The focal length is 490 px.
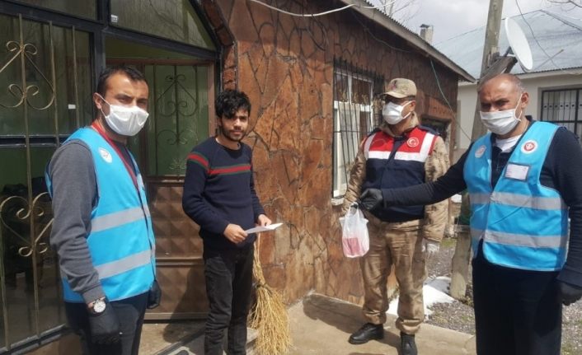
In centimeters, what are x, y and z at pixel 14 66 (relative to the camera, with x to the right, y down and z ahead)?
(-133, -53, 233)

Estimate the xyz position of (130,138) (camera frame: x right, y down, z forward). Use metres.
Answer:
(-1.22, -0.30, 3.71)

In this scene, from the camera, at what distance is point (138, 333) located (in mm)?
2158

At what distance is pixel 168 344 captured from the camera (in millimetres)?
3332

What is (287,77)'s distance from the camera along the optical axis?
4305mm

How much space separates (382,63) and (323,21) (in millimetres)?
1858

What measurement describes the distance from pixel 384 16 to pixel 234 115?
367 cm

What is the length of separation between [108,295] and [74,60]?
1.33 meters

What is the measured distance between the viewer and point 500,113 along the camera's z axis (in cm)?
239

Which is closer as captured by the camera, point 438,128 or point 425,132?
point 425,132

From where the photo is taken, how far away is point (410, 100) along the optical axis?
11.3 ft

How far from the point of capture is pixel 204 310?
3.72 m

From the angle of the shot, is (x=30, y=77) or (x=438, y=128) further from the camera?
(x=438, y=128)

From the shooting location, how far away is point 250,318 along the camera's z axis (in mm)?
3629

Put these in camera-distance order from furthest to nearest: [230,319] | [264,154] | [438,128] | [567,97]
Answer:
[567,97] → [438,128] → [264,154] → [230,319]

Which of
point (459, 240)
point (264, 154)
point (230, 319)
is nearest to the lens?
point (230, 319)

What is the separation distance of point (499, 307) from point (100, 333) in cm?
184

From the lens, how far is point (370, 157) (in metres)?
3.52

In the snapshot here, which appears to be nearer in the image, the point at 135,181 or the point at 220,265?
the point at 135,181

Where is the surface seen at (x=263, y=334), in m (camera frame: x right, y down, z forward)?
(-0.20, 1.13, 3.49)

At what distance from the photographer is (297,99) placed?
448cm

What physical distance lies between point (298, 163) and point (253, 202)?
5.01 ft

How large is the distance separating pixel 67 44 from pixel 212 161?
97 centimetres
